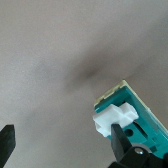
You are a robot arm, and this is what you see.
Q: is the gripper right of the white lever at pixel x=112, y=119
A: Nope
